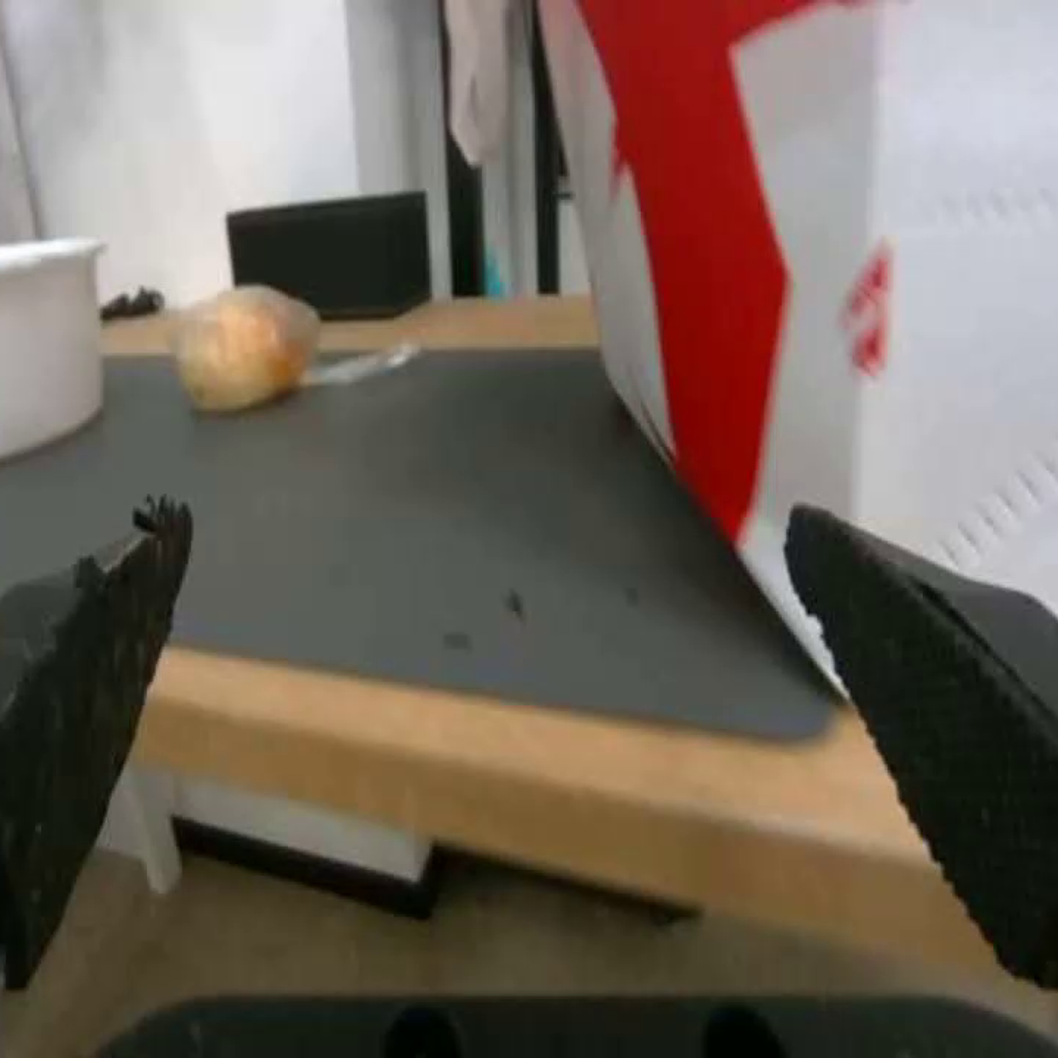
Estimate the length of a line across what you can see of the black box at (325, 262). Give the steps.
Real size ≈ 22.7 cm
Opposite edges: (232, 272), (428, 251)
Size in pixels = √((428 - 232)² + (272 - 251)²) = 197 px
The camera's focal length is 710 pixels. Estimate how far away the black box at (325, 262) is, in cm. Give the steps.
Distance from the camera = focal length · real size / size in pixels = 710 · 22.7 / 197 = 81.8 cm
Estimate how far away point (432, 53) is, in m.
1.020
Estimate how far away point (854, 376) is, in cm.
18.1
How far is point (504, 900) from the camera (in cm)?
120.6
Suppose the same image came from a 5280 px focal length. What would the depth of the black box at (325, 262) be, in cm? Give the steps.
Distance from the camera = focal length · real size / size in pixels = 5280 · 22.7 / 197 = 608.4 cm
